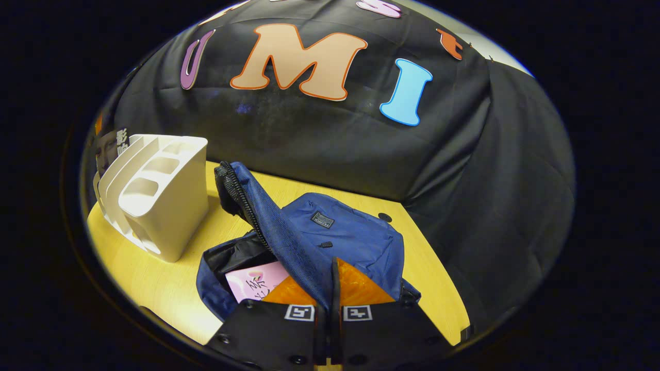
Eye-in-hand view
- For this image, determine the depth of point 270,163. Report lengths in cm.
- 56.8cm.
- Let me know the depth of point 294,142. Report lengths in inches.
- 21.0in.
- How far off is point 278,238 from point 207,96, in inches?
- 24.8in.
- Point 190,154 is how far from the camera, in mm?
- 202mm.
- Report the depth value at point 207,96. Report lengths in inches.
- 14.5in.
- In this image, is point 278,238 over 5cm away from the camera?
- Yes.
